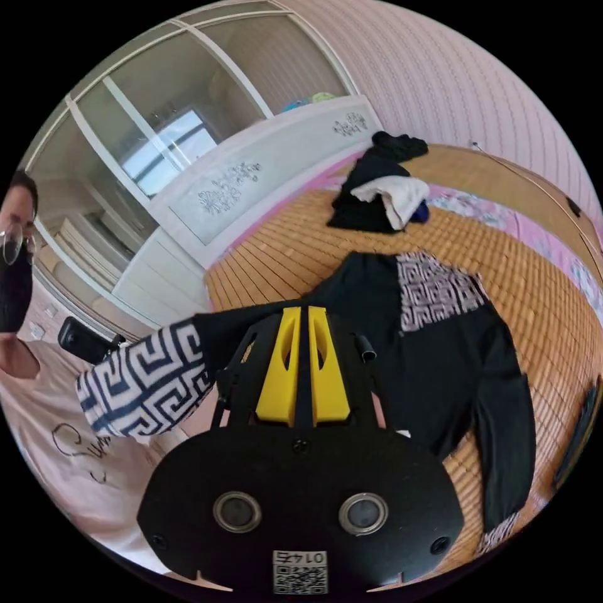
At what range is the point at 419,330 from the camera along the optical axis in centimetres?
30.1

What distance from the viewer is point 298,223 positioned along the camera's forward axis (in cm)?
75.3

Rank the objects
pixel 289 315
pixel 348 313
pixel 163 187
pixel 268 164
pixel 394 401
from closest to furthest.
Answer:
pixel 289 315
pixel 394 401
pixel 348 313
pixel 163 187
pixel 268 164

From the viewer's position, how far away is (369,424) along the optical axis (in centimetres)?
5.2

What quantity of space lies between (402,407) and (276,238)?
771 millimetres

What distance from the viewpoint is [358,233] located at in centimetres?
53.6

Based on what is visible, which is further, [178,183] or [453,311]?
[178,183]

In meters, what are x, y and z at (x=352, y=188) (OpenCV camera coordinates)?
(0.186, -0.444, 0.557)

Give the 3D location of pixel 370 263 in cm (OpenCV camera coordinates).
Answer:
(17.6, -11.3, 42.9)

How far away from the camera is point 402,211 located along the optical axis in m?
0.426

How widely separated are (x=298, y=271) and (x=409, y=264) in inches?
12.95

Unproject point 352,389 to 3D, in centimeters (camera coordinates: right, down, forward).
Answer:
(2.0, 3.3, 6.6)

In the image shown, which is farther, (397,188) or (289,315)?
(397,188)

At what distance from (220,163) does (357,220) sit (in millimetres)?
847

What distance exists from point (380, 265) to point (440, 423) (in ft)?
1.218

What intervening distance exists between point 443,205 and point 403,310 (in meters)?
0.484

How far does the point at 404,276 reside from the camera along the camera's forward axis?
368 mm

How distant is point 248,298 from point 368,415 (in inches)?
23.44

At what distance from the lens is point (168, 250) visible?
941 mm

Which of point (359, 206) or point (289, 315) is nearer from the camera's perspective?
point (289, 315)

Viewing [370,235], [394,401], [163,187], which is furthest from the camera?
[163,187]

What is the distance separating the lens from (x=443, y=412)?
0.206m

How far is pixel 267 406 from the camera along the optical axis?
60 mm
